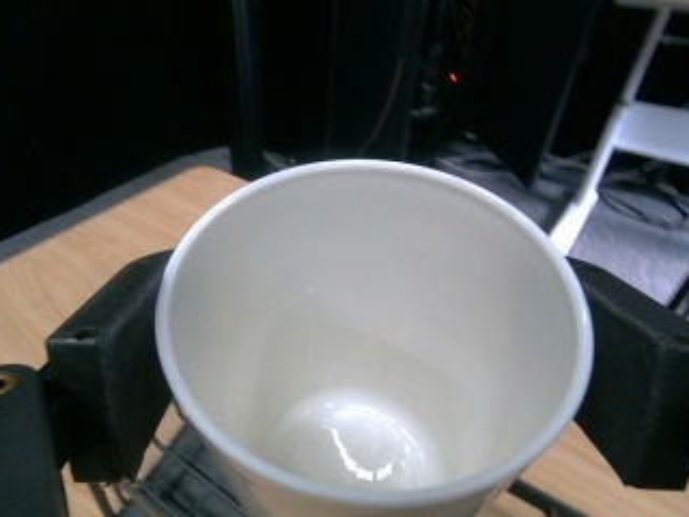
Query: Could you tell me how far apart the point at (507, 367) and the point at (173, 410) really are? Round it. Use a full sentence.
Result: The direct distance between the point at (507, 367) and the point at (173, 410) works out to 28 centimetres.
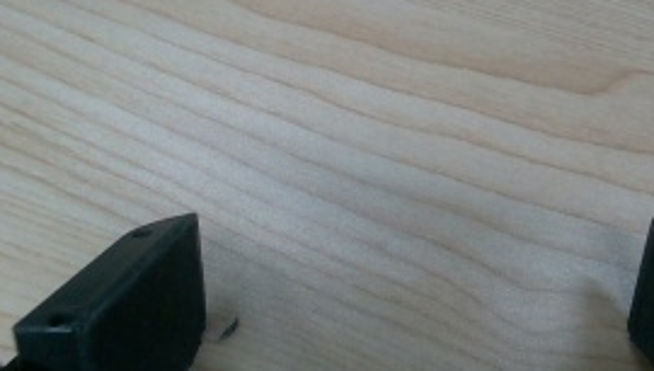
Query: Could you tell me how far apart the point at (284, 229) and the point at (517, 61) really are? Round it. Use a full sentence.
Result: The direct distance between the point at (284, 229) and the point at (517, 61) works out to 7 centimetres.
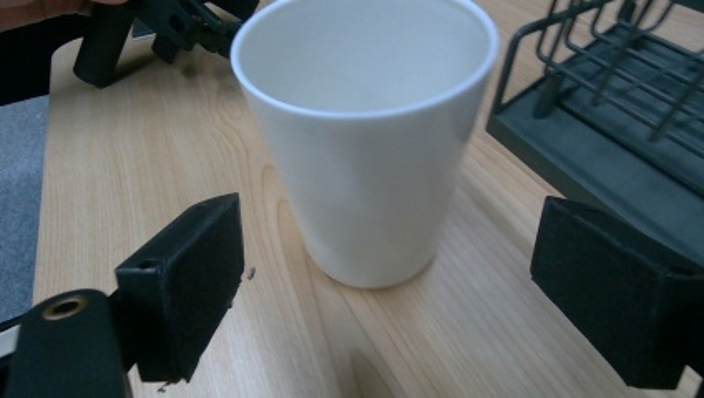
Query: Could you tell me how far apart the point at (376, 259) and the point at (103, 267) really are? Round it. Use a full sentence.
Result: The direct distance between the point at (376, 259) and the point at (103, 267) works out to 14 centimetres.
